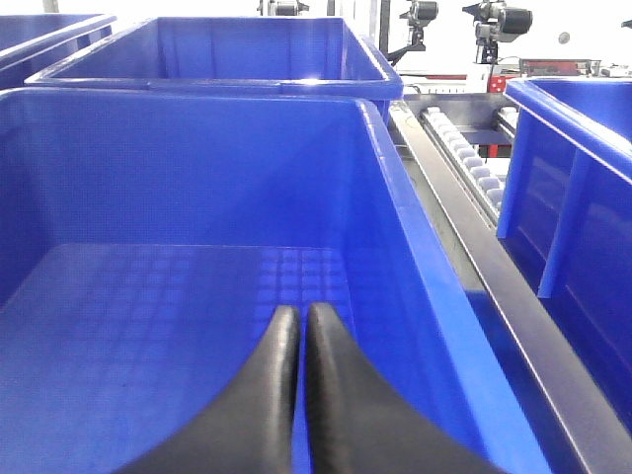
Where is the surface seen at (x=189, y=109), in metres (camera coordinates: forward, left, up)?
(0.433, 0.103, 0.094)

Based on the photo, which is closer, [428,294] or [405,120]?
[428,294]

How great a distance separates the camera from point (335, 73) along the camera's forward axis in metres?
0.891

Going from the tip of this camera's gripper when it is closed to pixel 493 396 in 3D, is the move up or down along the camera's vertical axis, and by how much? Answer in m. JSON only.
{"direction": "down", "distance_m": 0.024}

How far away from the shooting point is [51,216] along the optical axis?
1.553 feet

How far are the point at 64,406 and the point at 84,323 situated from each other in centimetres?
8.4

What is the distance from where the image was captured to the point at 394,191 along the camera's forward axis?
276 millimetres

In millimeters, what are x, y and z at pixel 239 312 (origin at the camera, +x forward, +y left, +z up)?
(409, 55, -81)

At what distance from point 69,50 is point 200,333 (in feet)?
1.792

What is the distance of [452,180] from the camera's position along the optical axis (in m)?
0.601

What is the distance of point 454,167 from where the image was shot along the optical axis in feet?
2.509

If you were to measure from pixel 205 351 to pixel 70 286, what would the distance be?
154 mm

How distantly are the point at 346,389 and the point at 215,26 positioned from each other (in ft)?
2.894

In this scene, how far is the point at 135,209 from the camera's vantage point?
1.564ft

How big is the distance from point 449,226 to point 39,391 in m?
0.392

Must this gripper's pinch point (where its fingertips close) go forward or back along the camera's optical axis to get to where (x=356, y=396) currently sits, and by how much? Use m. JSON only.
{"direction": "back", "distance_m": 0.043}

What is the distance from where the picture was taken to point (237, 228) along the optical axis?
488 millimetres

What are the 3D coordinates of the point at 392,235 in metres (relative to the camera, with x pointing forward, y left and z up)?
(0.259, -0.046, -0.011)

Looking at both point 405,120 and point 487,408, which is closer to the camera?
point 487,408

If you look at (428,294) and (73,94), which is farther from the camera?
(73,94)

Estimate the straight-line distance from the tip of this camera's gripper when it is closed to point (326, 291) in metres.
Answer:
0.318

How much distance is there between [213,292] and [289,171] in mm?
132

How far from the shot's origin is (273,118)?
0.438 m

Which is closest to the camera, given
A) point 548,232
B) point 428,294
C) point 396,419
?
point 396,419

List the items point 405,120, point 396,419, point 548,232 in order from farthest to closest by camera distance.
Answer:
point 405,120, point 548,232, point 396,419

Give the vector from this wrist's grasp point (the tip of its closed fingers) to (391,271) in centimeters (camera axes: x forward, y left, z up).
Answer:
(13.7, -4.5, 0.1)

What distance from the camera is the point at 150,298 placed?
424mm
